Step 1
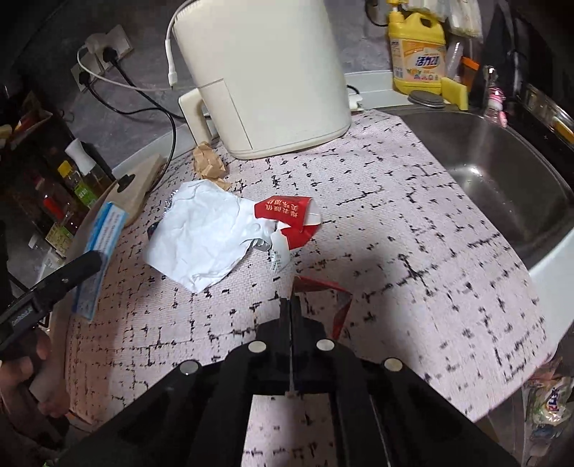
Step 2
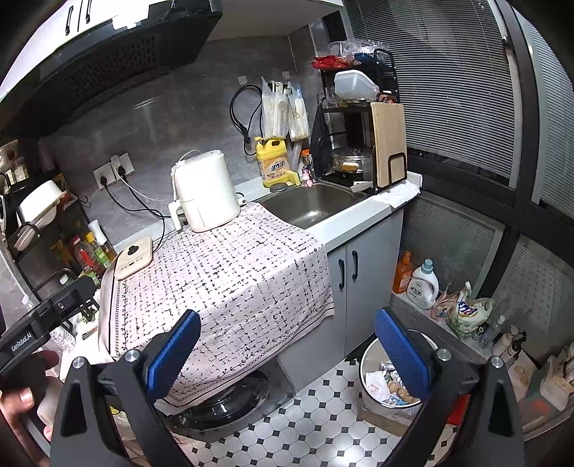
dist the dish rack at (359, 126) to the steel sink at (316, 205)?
The steel sink at (316, 205) lies at a distance from the dish rack at (359, 126) of about 46.8 centimeters.
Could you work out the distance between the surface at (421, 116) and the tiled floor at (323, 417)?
Measured point to point, the surface at (421, 116) and the tiled floor at (323, 417) are 150.7 centimeters apart.
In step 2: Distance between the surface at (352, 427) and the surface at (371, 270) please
distance from the surface at (352, 427) to the surface at (371, 270) is roughly 84.9 centimeters
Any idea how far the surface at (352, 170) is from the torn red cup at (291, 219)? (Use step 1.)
The Euclidean distance from the surface at (352, 170) to the torn red cup at (291, 219) measures 11.0 centimeters.
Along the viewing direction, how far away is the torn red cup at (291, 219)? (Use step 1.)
The camera is separated from the torn red cup at (291, 219) by 19.2 centimeters.
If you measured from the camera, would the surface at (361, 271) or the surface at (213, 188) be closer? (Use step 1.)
Of the two, the surface at (361, 271) and the surface at (213, 188), the one nearest the camera is the surface at (361, 271).
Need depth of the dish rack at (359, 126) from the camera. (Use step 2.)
The dish rack at (359, 126) sits 93.8 centimeters from the camera.
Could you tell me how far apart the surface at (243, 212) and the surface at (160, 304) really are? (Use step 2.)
distance from the surface at (243, 212) to the surface at (160, 304) is roughly 46.7 centimeters
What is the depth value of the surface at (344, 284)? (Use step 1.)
Along the camera's viewing axis, the surface at (344, 284) is 17.3 centimeters out.
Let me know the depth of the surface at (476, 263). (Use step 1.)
Measured from the camera, the surface at (476, 263) is 13.9 centimeters away.
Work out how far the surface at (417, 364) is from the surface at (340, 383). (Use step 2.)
The surface at (417, 364) and the surface at (340, 383) sit about 126.8 centimeters from each other.
